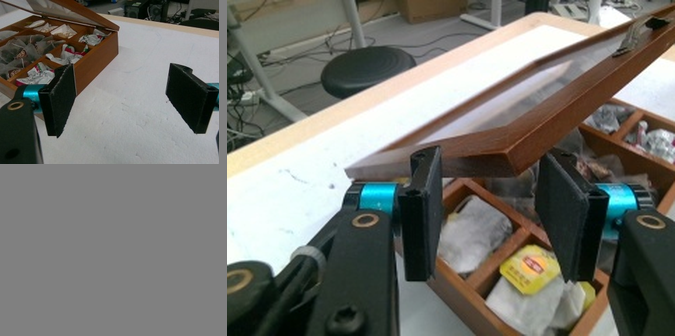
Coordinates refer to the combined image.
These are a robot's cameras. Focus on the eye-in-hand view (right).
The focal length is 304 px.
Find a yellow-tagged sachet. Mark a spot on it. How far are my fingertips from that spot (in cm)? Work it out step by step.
Where the fingertips would meet: at (491, 185), depth ~ 11.2 cm
Yellow-tagged sachet: at (528, 268), depth ~ 18.7 cm
Ahead = object depth - fingertip depth = 18.7 - 11.2 = 7.5 cm
Right of the fingertips ~ 3.0 cm
Down from the fingertips ~ 5.6 cm
Total distance = sqrt(ahead**2 + right**2 + down**2) = sqrt(7.5**2 + 3.0**2 + 5.6**2) = 9.8 cm
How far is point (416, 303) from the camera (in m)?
0.225
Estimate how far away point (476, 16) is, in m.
2.469
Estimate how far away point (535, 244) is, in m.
0.206
